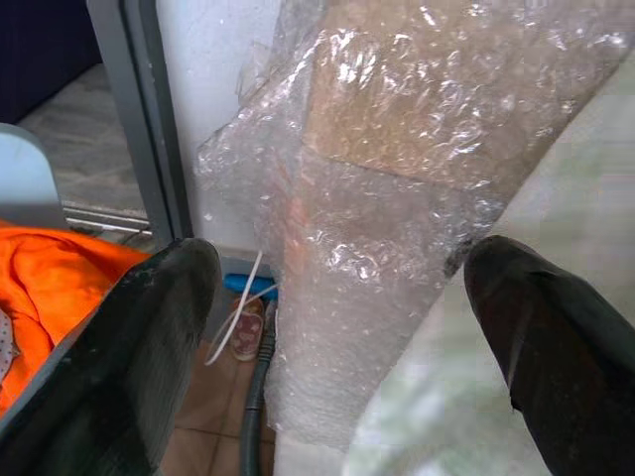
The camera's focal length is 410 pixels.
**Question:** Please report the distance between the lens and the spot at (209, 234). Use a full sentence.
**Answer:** The z-distance from the camera to the spot at (209, 234) is 93.5 cm.

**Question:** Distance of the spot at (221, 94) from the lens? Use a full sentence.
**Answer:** The range from the camera to the spot at (221, 94) is 71.7 cm.

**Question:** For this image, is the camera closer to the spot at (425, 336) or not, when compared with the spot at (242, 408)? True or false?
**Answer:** true

